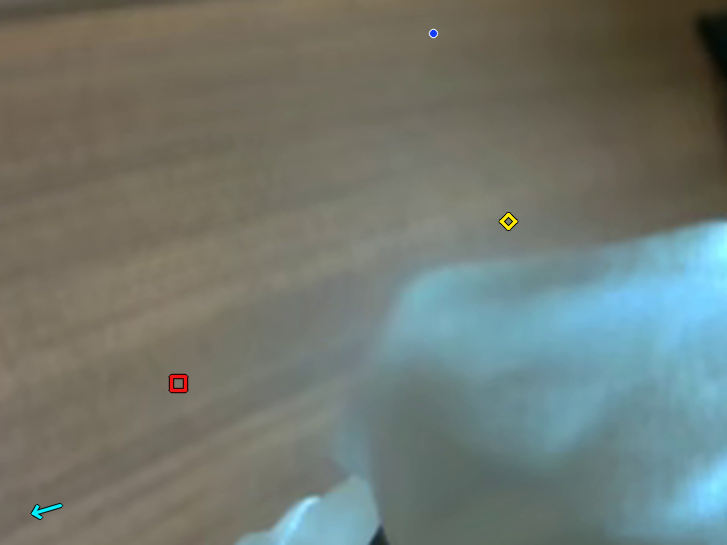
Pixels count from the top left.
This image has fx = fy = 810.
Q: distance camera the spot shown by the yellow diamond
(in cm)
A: ~51.5 centimeters
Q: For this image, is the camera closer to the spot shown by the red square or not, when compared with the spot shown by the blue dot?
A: yes
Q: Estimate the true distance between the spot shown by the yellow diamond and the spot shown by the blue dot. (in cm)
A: ~14.1 centimeters
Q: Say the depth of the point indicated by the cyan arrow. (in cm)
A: ~34.7 centimeters
